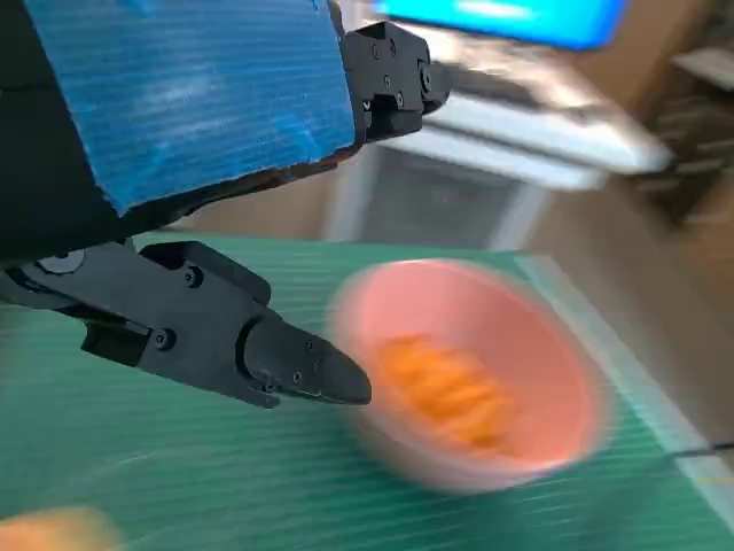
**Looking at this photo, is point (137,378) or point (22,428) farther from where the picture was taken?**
It's point (137,378).

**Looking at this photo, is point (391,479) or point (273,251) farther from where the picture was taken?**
It's point (273,251).

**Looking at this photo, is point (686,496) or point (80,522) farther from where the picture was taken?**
It's point (686,496).

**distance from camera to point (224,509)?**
29.2 centimeters from the camera.

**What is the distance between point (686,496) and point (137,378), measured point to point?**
Somewhere around 46.3 centimeters.

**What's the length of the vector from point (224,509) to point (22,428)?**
About 14.9 centimeters.

